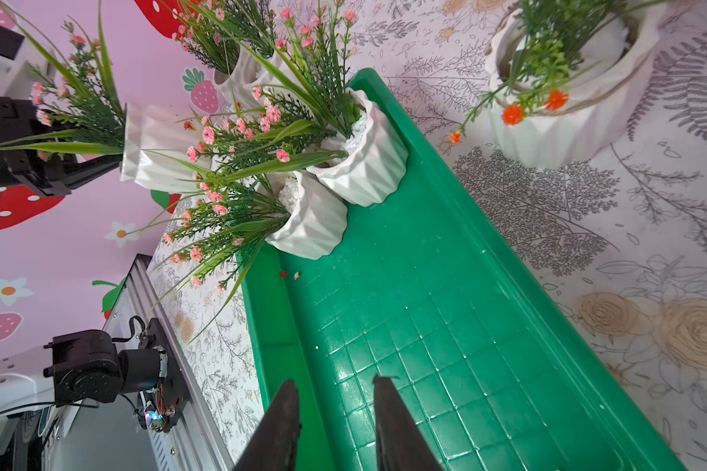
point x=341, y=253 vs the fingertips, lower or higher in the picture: higher
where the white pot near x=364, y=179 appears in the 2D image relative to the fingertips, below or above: above
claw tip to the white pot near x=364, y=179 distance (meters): 0.205
